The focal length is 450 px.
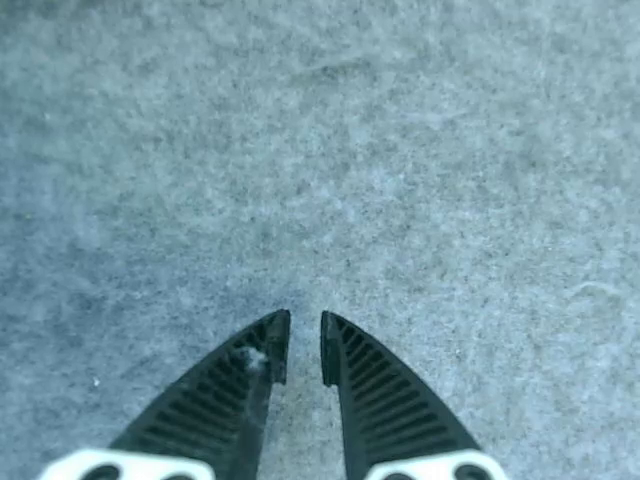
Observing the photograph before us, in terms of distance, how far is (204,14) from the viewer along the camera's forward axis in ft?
0.54

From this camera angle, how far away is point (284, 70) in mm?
168

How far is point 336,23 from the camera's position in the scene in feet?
0.57

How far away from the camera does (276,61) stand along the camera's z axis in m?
0.17

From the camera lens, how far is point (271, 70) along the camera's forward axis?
0.17m

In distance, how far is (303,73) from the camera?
169mm
